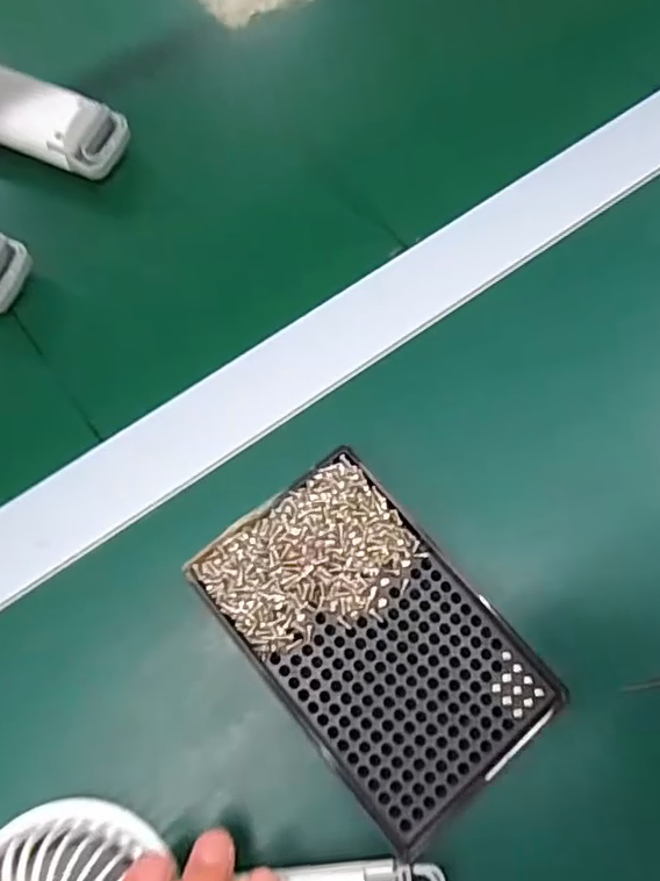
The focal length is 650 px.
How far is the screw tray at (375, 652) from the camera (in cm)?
27.2
